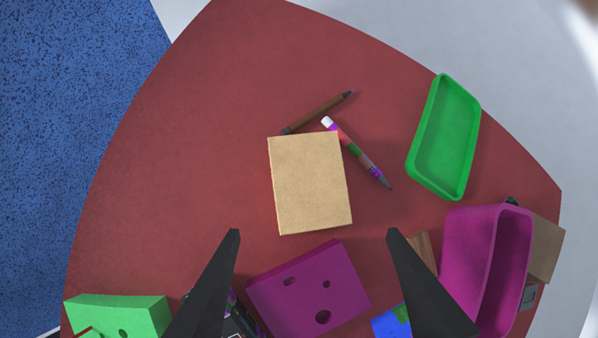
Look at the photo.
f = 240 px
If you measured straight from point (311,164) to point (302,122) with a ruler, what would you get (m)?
0.060
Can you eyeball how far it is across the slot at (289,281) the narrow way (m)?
0.007
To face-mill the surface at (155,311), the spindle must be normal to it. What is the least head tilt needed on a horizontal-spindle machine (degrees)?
0
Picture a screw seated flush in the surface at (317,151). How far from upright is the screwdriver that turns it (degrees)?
0
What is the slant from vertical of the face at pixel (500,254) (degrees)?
0
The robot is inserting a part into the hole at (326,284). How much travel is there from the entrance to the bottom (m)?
0.005
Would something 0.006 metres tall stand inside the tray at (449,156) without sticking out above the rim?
yep
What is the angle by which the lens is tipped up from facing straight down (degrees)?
12
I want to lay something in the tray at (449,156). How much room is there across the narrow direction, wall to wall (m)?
0.087
